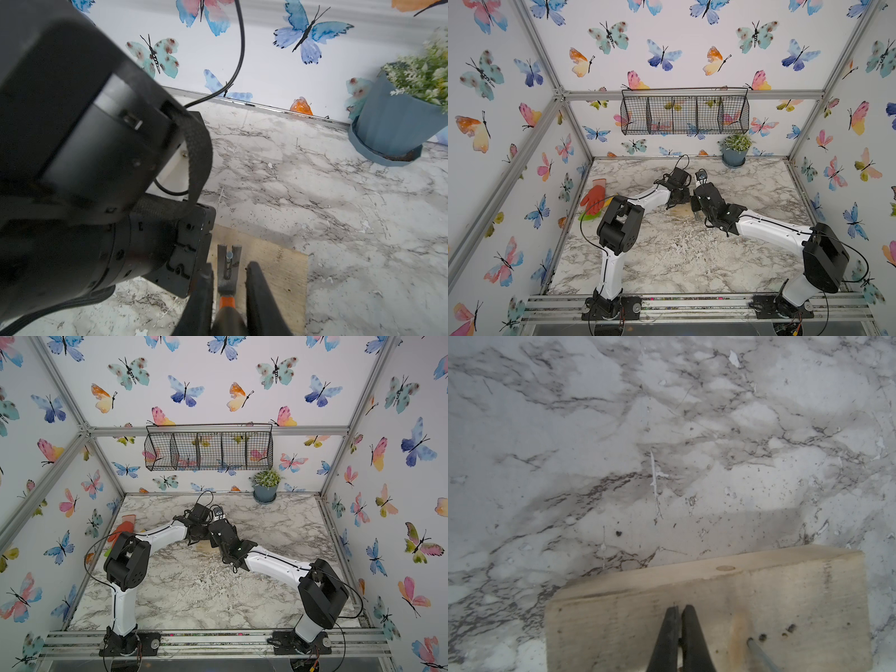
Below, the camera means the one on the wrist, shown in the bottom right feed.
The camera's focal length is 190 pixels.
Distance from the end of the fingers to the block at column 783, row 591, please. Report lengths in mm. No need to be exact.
55 mm
